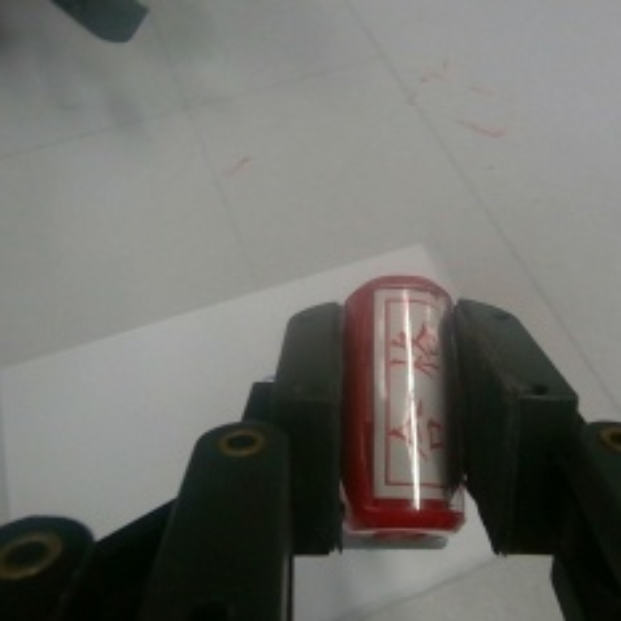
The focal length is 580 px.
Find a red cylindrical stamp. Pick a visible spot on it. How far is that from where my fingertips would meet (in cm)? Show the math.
Where the fingertips would meet: at (392, 351), depth: about 11.2 cm
Red cylindrical stamp: at (399, 433), depth: about 8.6 cm
Forward = object depth - fingertip depth = 8.6 - 11.2 = -2.6 cm
Right of the fingertips: about -0.1 cm
Down from the fingertips: about 1.1 cm
Distance = sqrt(forward^2 + right^2 + down^2) = sqrt((-2.6)^2 + (-0.1)^2 + 1.1^2) = 2.8 cm
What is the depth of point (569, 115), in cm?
24.7
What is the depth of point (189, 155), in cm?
23.2
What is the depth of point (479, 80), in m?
0.257
